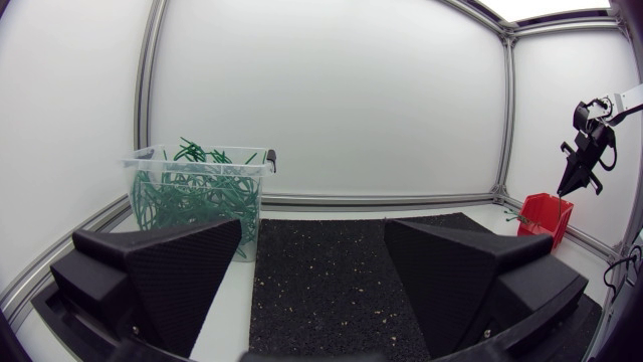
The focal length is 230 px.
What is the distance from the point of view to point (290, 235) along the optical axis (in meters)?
0.445

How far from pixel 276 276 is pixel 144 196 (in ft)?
0.840

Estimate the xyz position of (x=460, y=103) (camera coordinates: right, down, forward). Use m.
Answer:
(0.531, -0.219, 0.670)

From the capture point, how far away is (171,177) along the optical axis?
0.298 meters

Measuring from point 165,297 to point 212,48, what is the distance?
0.636m

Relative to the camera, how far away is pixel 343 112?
617 mm

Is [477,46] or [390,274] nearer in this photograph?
[390,274]

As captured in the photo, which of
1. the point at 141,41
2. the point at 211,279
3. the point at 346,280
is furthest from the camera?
the point at 141,41

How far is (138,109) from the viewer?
18.82 inches

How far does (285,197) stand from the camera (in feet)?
1.992

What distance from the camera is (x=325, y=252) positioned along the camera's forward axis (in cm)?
39.3

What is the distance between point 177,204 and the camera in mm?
314

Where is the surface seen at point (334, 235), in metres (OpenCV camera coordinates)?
(0.046, 0.150, 0.460)

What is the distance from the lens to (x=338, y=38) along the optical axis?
570mm

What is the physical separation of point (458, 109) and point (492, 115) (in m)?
0.225

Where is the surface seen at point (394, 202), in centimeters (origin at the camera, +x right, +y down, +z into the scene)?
(25.0, 11.7, 65.5)

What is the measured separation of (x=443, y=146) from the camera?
0.692 meters

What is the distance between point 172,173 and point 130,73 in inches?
15.58

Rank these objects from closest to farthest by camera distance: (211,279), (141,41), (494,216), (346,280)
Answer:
(211,279) < (346,280) < (141,41) < (494,216)

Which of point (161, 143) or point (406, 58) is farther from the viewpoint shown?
point (406, 58)

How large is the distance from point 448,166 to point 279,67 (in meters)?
0.649

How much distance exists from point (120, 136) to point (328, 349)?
0.624 metres

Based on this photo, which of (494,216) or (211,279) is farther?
(494,216)
